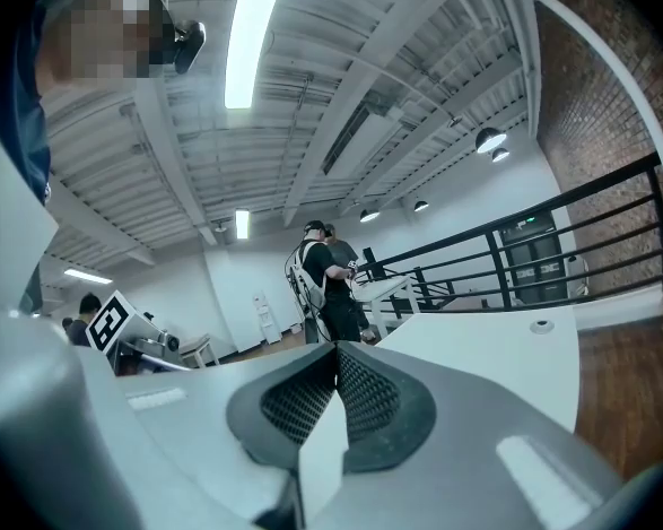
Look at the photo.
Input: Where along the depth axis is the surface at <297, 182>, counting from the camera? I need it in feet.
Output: 9.8 ft
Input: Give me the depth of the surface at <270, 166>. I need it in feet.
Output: 8.0 ft
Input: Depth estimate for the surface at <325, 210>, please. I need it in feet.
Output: 16.0 ft
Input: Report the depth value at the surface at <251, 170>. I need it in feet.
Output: 7.6 ft
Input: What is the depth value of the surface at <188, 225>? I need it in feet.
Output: 9.4 ft
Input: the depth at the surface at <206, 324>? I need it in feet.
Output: 11.1 ft
